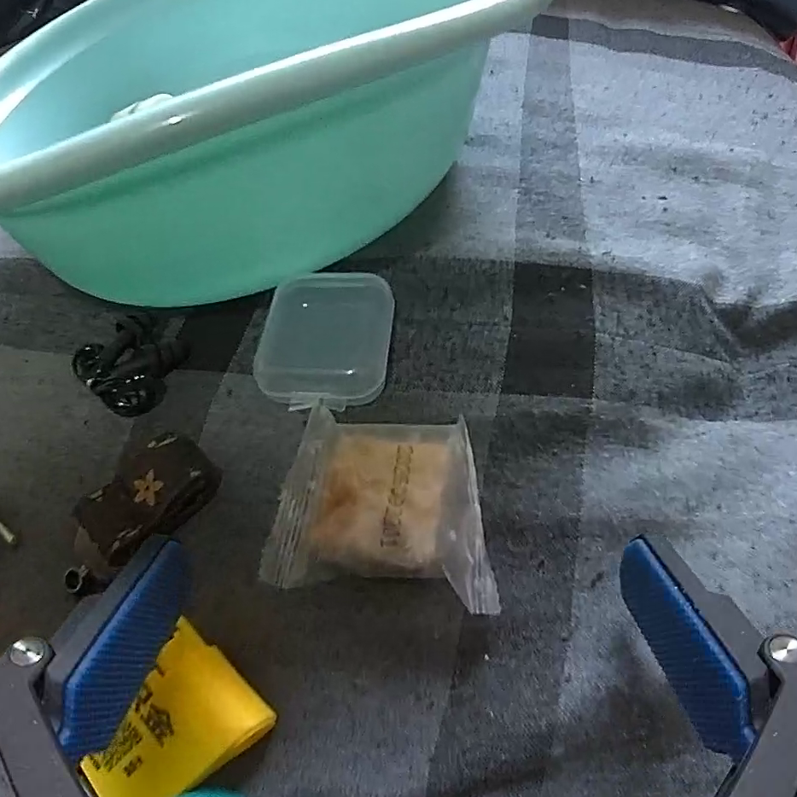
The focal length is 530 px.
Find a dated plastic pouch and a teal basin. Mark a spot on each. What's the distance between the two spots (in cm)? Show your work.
Dated plastic pouch: at (373, 497), depth ≈ 12.3 cm
Teal basin: at (245, 113), depth ≈ 8.7 cm
Offset in the image plane ≈ 8.2 cm
Depth offset = 12.3 − 8.7 = 3.6 cm
Distance = √(offset in the image plane² + depth offset²) = √(8.2² + 3.6²) = 9.0 cm
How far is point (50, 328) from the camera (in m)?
0.183
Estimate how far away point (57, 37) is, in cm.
19.3
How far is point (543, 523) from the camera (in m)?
0.133
